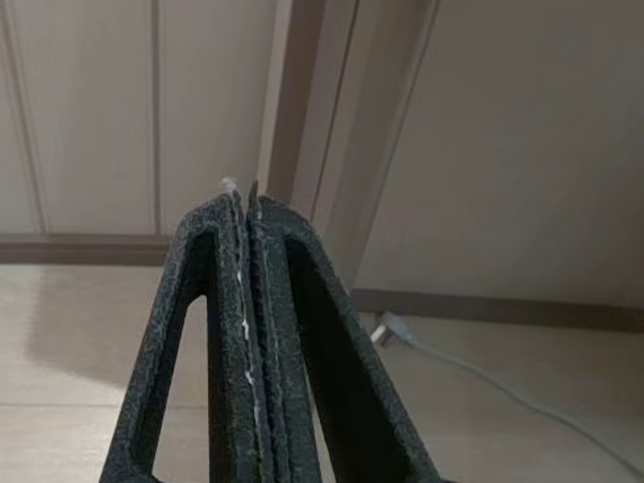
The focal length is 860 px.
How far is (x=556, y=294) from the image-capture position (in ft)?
3.109

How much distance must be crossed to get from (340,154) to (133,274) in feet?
0.942

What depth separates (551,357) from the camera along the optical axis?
3.025 ft

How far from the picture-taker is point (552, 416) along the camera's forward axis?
0.885 m

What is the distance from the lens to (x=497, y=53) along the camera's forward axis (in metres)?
0.677

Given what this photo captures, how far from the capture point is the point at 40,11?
0.655 m

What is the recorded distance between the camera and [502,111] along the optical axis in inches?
28.59

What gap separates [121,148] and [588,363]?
0.520 m

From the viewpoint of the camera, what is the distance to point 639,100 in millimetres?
727

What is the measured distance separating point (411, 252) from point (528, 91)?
0.223 m

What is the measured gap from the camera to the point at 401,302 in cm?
93.1

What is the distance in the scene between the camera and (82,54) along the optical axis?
2.277 feet

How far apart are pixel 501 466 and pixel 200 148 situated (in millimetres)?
417

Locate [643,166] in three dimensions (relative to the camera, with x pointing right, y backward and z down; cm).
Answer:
(26.7, -79.1, -6.4)

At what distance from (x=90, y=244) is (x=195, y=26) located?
12.09 inches

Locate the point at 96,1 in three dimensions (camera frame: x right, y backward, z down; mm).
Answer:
(-179, -655, -190)

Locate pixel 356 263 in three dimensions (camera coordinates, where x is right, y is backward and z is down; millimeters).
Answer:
(29, -892, 23)

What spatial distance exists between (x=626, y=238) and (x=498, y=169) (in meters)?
0.172
